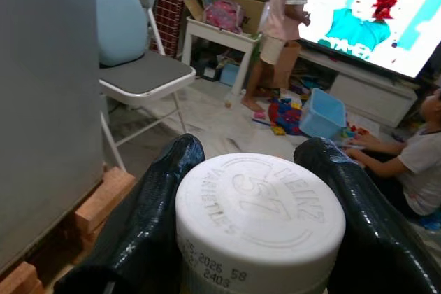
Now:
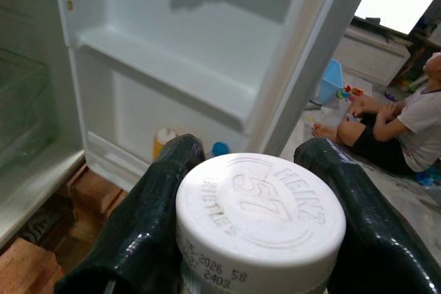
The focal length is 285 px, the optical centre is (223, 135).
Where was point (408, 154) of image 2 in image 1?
[410, 195]
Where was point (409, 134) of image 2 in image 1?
[410, 174]
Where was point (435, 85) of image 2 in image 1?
[435, 126]
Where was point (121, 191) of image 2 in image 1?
hidden
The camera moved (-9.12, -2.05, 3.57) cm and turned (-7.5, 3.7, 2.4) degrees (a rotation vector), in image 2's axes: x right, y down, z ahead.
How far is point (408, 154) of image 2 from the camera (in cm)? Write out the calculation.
Match in image 1: (410, 195)
Lens distortion: small
Without the rotation = (410, 195) rotated by (7.5, -3.7, -2.4) degrees = (383, 148)
Shift in x = 383 - 408 = -25 px
Pixels from centre = 383 - 223 = 160 px
Depth = (focal length × move right - pixels from centre × move ahead) / shift = (285 × (-9.12) - 160 × 3.57) / (-25) = (-2599.2 - 571.2) / (-25) = -3170.4 / (-25) = 126.8 cm
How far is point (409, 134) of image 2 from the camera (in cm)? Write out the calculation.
Match in image 1: (410, 174)
Lens distortion: small
Without the rotation = (410, 174) rotated by (7.5, -3.7, -2.4) degrees = (384, 129)
Shift in x = 384 - 409 = -25 px
Pixels from centre = 384 - 223 = 161 px
Depth = (focal length × move right - pixels from centre × move ahead) / shift = (285 × (-9.12) - 161 × 3.57) / (-25) = (-2599.2 - 574.77) / (-25) = -3173.97 / (-25) = 127.0 cm
